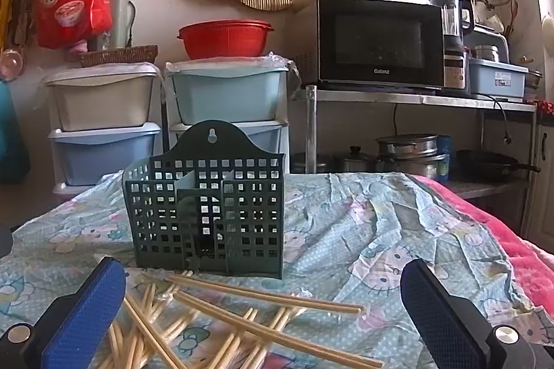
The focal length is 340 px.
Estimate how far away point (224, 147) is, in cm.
39.7
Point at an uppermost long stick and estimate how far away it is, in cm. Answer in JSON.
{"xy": [277, 336], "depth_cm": 22.5}
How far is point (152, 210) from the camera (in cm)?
35.0
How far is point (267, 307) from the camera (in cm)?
28.6
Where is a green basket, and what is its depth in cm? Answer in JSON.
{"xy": [206, 212], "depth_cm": 34.3}
